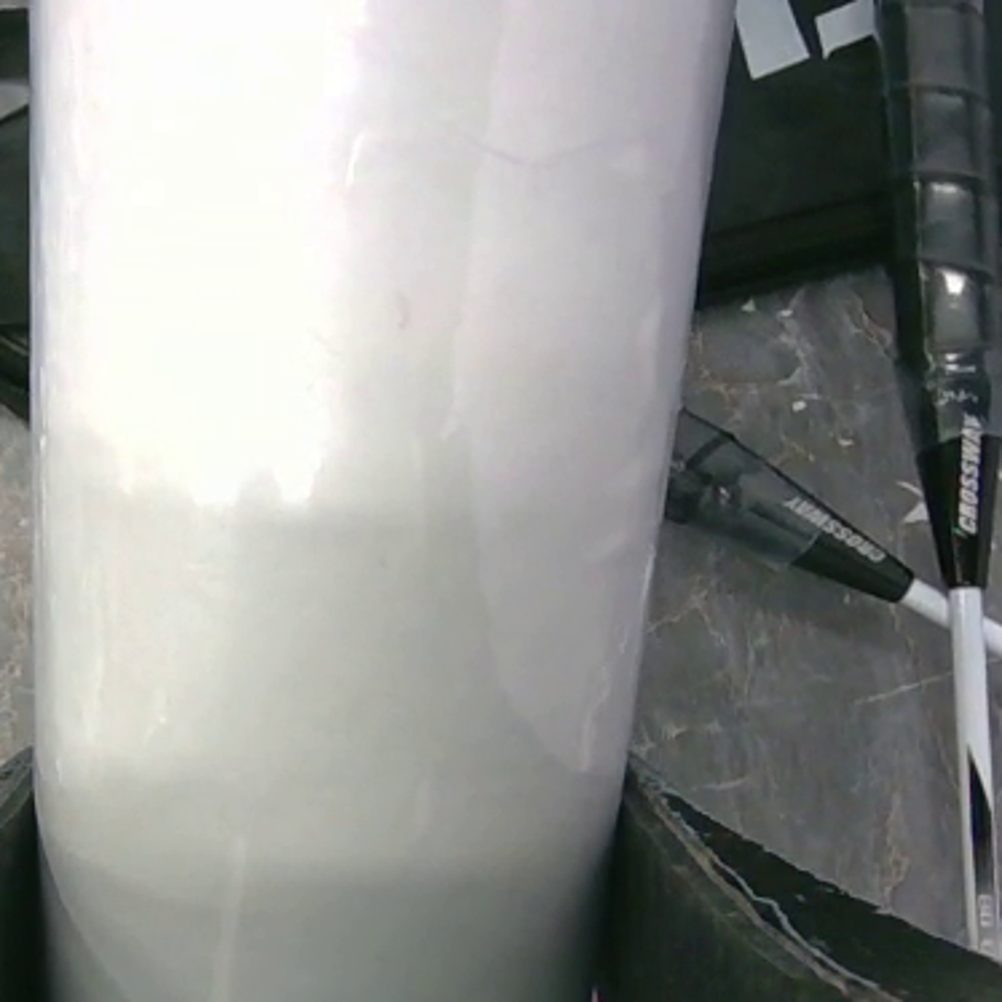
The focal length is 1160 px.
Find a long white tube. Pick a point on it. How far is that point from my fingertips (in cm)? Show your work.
Where the fingertips would meet: pixel (327, 767), depth ~ 15.0 cm
Long white tube: pixel (373, 178), depth ~ 8.4 cm
Forward = object depth - fingertip depth = 8.4 - 15.0 = -6.6 cm
Right of the fingertips ~ 0.4 cm
Down from the fingertips ~ -5.0 cm
Total distance = sqrt(forward**2 + right**2 + down**2) = sqrt((-6.6)**2 + 0.4**2 + (-5.0)**2) = 8.3 cm
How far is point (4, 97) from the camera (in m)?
0.34
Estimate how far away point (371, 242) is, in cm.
8.5
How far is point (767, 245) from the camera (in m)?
0.32
